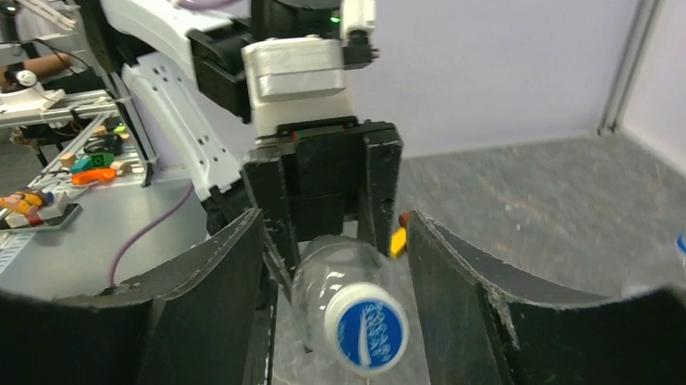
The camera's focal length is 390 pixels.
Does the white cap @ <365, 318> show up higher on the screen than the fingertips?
No.
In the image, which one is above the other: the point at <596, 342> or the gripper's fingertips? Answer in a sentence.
The gripper's fingertips appear above the point at <596, 342> in the image.
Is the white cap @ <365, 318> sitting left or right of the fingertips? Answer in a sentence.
The lateral correction needed for the white cap @ <365, 318> is to the right.
